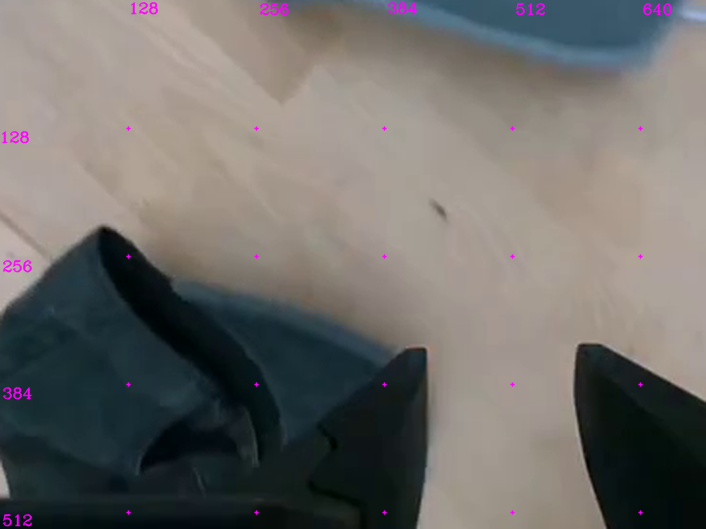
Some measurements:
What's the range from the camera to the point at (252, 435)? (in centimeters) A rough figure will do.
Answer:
32 cm.
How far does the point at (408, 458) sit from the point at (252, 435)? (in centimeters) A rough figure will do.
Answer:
26 cm.
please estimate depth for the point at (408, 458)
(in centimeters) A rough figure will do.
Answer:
8 cm.
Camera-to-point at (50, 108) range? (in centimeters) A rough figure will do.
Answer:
34 cm.
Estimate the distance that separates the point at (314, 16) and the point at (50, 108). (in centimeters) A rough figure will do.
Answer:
14 cm.
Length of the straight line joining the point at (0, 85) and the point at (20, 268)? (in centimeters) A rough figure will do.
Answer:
9 cm.
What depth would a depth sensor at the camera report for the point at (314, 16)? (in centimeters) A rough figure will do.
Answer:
30 cm.
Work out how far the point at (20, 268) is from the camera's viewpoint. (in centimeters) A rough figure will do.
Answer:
36 cm.
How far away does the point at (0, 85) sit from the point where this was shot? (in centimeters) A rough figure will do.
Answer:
34 cm.
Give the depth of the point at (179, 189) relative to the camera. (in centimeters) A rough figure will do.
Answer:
33 cm.
